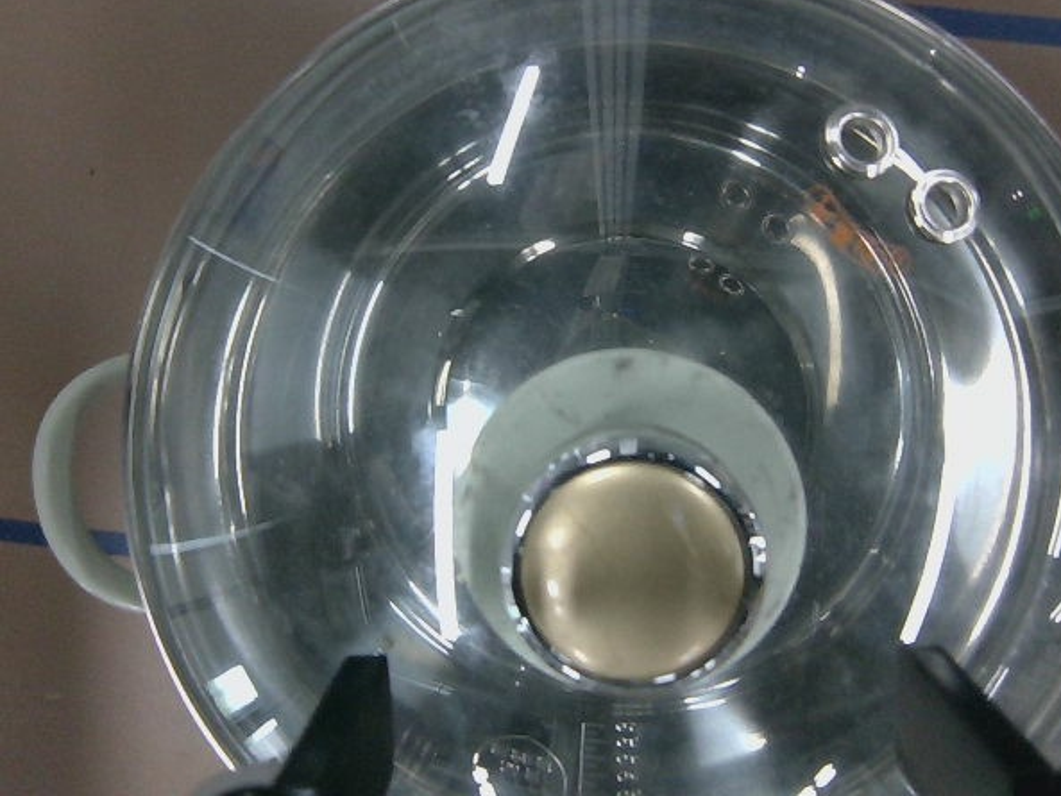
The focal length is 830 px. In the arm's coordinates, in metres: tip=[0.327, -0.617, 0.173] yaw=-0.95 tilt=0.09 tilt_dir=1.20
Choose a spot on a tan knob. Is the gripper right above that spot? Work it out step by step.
Tan knob: at (636, 573)
Going straight down, the gripper lands at: (637, 666)
Offset right in the image ≈ 0.000 m
Offset up in the image ≈ 0.024 m
Image right, in the arm's axes = (cos(yaw), sin(yaw)) = (cos(-0.95), sin(-0.95)) = (0.582, -0.813)
Image up, in the arm's axes = (-sin(yaw), cos(yaw)) = (0.813, 0.582)
Move = offset right × image right + offset up × image up = 0.000 × (0.582, -0.813) + 0.024 × (0.813, 0.582) = (0.020, 0.014) m
Goal = tip + move = (0.327, -0.617) + (0.020, 0.014) = (0.347, -0.603) m
Distance to move = √(0.020² + 0.014²) = 0.024 m
Lined up (within 0.02 m)? 0.024 ≥ 0.02, so no
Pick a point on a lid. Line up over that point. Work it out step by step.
Lid: at (356, 294)
Going straight down, the gripper lands at: (637, 666)
Offset right in the image ≈ -0.082 m
Offset up in the image ≈ 0.078 m
Image right, in the arm's axes = (cos(yaw), sin(yaw)) = (cos(-0.95), sin(-0.95)) = (0.582, -0.813)
Image up, in the arm's axes = (-sin(yaw), cos(yaw)) = (0.813, 0.582)
Move = offset right × image right + offset up × image up = -0.082 × (0.582, -0.813) + 0.078 × (0.813, 0.582) = (0.016, 0.112) m
Goal = tip + move = (0.327, -0.617) + (0.016, 0.112) = (0.343, -0.505) m
Distance to move = √(0.016² + 0.112²) = 0.113 m
Lined up already (within 0.02 m)? 0.113 ≥ 0.02, so no
